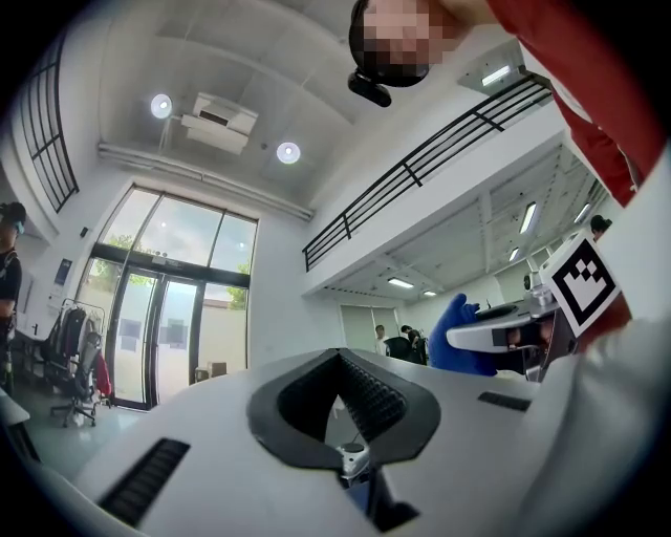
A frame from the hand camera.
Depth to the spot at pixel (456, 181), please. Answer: 56.2 inches
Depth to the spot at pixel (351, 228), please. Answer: 117.5 inches
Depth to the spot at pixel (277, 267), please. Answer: 131.7 inches
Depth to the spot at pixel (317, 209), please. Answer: 156.7 inches
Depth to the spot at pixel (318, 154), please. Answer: 134.0 inches
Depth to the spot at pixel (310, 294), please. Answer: 141.6 inches
